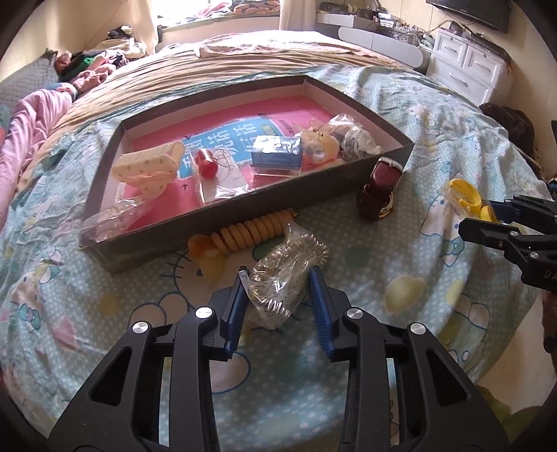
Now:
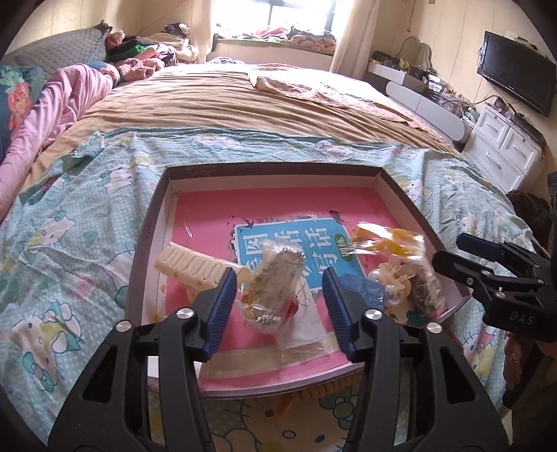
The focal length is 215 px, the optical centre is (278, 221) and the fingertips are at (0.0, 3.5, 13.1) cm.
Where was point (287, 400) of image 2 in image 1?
[207, 244]
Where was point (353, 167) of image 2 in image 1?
[279, 79]
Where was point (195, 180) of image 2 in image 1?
[144, 125]
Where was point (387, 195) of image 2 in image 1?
[319, 96]
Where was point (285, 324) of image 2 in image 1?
[209, 182]
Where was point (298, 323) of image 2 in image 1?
[222, 181]
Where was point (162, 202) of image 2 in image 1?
[119, 144]
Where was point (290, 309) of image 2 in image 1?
[209, 166]
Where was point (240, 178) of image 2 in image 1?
[179, 112]
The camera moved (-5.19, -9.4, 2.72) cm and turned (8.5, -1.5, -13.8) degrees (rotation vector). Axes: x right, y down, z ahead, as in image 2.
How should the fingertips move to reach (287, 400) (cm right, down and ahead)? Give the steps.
In image 1: (207, 244)
Lens distortion: too large to triangulate
Depth: about 10.7 cm
Right of the camera: about 0.6 cm
Down from the camera: about 12.1 cm
From the fingertips = (right, down, depth) - fingertips = (0.6, 12.1, 10.7) - (0.0, 3.5, 13.1) = (0.6, 8.6, -2.4) cm
Between the fingers? no
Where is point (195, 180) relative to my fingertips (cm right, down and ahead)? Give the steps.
In image 1: (144, 125)
Lens distortion: too large to triangulate
Depth: about 24.1 cm
Right of the camera: about -9.9 cm
Down from the camera: about -4.9 cm
From the fingertips = (right, down, depth) - fingertips = (-9.9, -4.9, 24.1) - (0.0, 3.5, 13.1) = (-9.9, -8.4, 11.0) cm
Between the fingers? no
